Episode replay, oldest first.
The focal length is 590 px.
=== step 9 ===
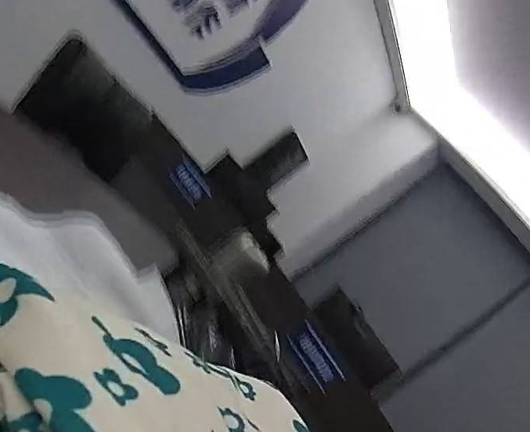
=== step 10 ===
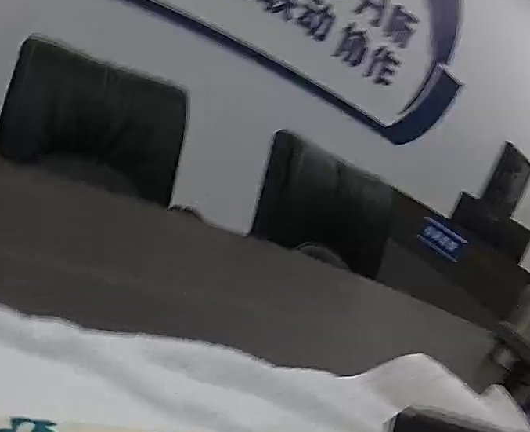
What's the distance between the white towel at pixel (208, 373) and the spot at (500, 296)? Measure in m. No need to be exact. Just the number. 2.2
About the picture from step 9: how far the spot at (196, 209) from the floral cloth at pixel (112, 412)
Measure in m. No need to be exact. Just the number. 2.7
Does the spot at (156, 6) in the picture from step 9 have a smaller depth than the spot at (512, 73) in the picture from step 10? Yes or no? yes
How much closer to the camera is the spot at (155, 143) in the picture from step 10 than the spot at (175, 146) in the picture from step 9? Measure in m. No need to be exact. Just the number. 1.6
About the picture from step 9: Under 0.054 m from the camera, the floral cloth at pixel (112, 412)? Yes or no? no
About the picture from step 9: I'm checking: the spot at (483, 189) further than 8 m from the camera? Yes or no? no
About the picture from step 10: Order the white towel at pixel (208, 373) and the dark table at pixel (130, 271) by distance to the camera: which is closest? white towel
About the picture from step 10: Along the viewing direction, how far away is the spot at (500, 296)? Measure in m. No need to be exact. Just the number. 2.4
